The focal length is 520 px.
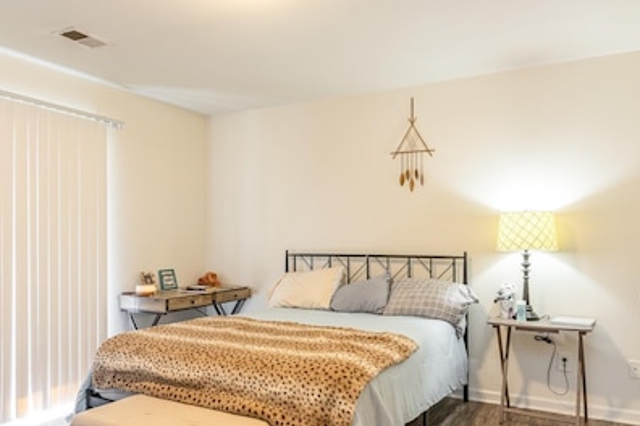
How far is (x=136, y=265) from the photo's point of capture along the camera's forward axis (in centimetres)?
441

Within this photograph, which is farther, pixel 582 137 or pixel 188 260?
pixel 188 260

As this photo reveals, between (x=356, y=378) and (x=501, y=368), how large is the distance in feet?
6.78

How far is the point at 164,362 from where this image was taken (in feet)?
8.10

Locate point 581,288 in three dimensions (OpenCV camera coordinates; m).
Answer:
(1.81, 0.53, 3.70)

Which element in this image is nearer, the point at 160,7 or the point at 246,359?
the point at 246,359

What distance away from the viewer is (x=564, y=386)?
3.71 metres

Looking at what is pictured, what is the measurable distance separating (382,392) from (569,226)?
85.7 inches

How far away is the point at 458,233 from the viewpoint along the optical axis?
413 centimetres

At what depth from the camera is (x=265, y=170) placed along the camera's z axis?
498 centimetres

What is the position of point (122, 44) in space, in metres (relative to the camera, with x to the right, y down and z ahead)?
(-1.27, -1.07, 3.35)

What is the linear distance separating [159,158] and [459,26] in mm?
2792

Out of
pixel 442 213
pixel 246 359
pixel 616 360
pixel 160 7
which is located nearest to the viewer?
pixel 246 359

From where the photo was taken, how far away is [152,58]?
143 inches

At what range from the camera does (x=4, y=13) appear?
2.86 meters

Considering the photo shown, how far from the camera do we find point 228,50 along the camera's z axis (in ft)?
11.5

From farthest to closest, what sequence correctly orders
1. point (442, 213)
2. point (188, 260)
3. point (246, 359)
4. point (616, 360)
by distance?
1. point (188, 260)
2. point (442, 213)
3. point (616, 360)
4. point (246, 359)

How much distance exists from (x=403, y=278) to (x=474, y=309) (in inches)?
23.3

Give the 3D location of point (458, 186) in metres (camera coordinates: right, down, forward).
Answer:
(1.07, -0.20, 4.16)

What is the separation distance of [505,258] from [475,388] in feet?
3.32

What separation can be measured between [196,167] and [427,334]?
3.04 m

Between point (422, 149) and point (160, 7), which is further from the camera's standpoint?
point (422, 149)

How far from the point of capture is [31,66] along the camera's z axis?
361cm
